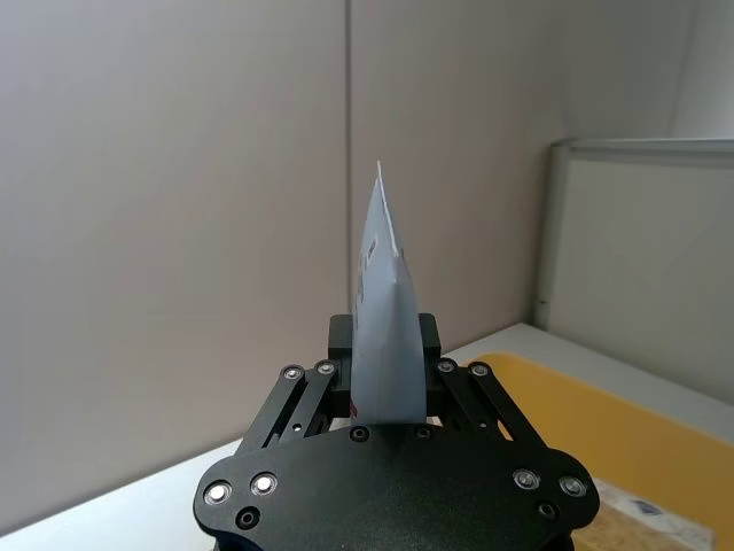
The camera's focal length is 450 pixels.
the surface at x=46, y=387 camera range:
15.7 in
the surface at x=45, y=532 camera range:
16.9 in
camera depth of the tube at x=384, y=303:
5.1 in
